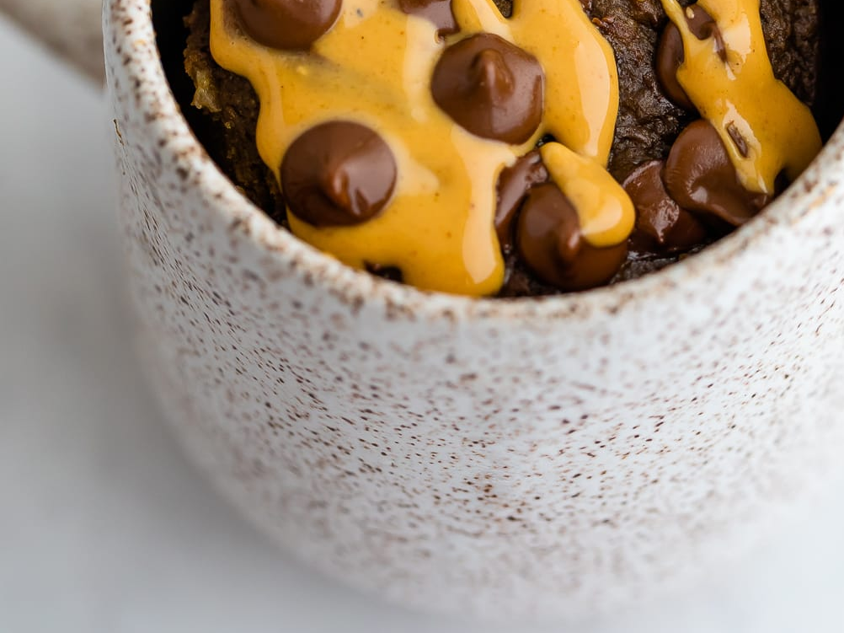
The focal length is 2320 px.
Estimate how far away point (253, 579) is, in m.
0.333
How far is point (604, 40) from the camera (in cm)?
25.3
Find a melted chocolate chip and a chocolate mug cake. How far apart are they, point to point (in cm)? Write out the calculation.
Melted chocolate chip: pixel (563, 243), depth ≈ 23.8 cm
Chocolate mug cake: pixel (504, 28), depth ≈ 25.1 cm
Gap across the image ≈ 2.3 cm
Depth gap = 25.1 - 23.8 = 1.3 cm
Distance = sqrt(gap across the image^2 + depth gap^2) = sqrt(2.3^2 + 1.3^2) = 2.6 cm
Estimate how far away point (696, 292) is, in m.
0.228
